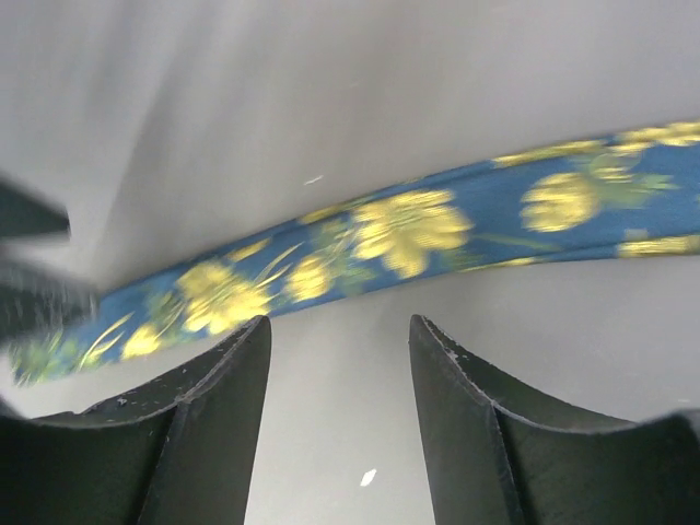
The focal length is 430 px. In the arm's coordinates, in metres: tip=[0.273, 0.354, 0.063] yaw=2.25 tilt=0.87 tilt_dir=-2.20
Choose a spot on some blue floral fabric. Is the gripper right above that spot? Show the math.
Blue floral fabric: pixel (616, 196)
Going straight down, the gripper lands at: (372, 306)
Gap right in the image ≈ 0.095 m
Gap up in the image ≈ 0.046 m
Image right, in the arm's axes = (cos(yaw), sin(yaw)) = (cos(2.25), sin(2.25)) = (-0.628, 0.778)
Image up, in the arm's axes = (-sin(yaw), cos(yaw)) = (-0.778, -0.628)
Move = gap right · image right + gap up · image up = 0.095 · (-0.628, 0.778) + 0.046 · (-0.778, -0.628) = (-0.095, 0.045) m
Goal = tip + move = (0.273, 0.354) + (-0.095, 0.045) = (0.178, 0.399) m
Distance to move = √((-0.095)² + 0.045²) = 0.105 m
Lined up (within 0.02 m)? 0.105 ≥ 0.02, so no
